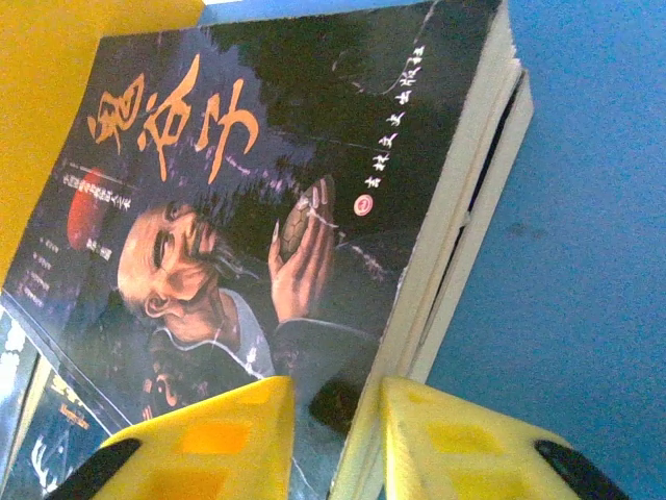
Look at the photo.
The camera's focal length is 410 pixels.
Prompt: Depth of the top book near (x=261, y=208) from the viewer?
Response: 4.6 inches

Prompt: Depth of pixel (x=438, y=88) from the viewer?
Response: 3.5 inches

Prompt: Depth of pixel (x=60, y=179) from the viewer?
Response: 7.6 inches

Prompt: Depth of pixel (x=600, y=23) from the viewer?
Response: 4.6 inches

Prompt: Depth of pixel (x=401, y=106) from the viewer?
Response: 3.7 inches

